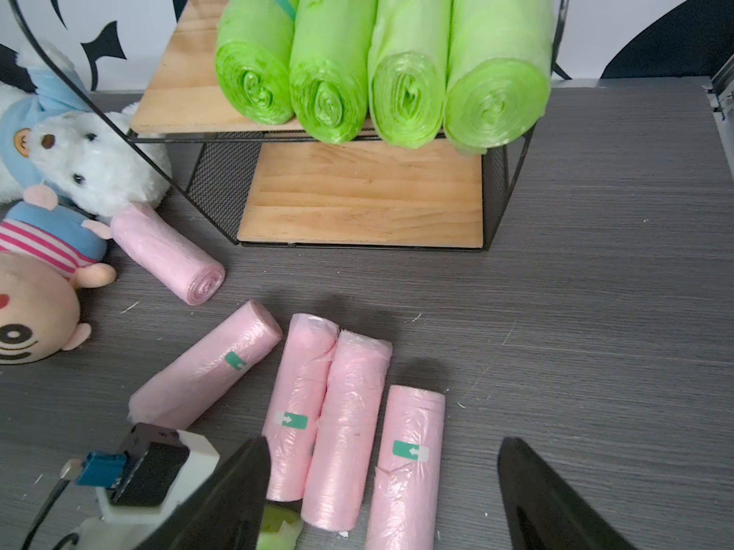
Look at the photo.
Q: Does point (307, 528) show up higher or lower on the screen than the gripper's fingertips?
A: lower
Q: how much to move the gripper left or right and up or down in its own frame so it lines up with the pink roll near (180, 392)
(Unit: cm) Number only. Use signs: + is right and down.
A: [-18.8, 12.2]
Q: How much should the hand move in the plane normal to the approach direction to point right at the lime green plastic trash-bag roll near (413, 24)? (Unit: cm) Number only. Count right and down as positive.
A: [1.0, -12.2]
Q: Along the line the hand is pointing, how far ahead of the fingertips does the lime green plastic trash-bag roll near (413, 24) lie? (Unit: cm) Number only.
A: 11.5
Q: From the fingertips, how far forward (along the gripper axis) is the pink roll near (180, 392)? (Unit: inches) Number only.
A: 5.5
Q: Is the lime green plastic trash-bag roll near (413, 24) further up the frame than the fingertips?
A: yes
